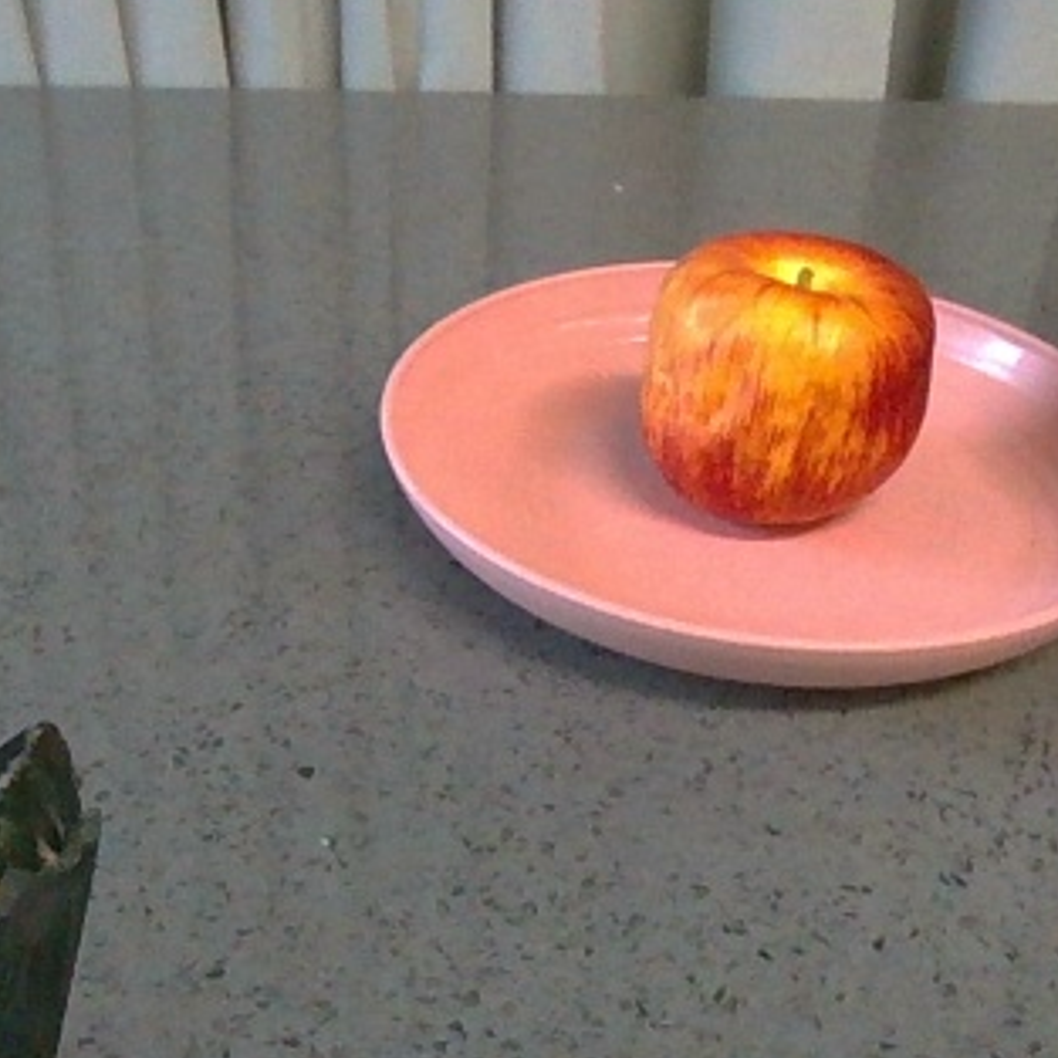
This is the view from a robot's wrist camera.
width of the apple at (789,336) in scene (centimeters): 6.4
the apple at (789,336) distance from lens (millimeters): 298
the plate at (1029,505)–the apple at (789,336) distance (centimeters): 9.1
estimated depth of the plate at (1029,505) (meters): 0.341
